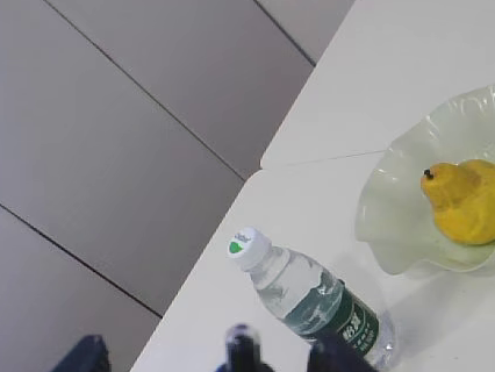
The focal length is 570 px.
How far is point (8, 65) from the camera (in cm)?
105.8
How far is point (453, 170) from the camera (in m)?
0.48
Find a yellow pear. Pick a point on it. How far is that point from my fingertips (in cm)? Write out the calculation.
Where the fingertips would meet: at (203, 349), depth ≈ 12.1 cm
Yellow pear: at (474, 194), depth ≈ 47.8 cm
Forward = object depth - fingertip depth = 47.8 - 12.1 = 35.7 cm
Right of the fingertips ≈ 22.3 cm
Down from the fingertips ≈ -5.5 cm
Distance = √(forward² + right² + down²) = √(35.7² + 22.3² + (-5.5)²) = 42.5 cm
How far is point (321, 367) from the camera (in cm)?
10.4
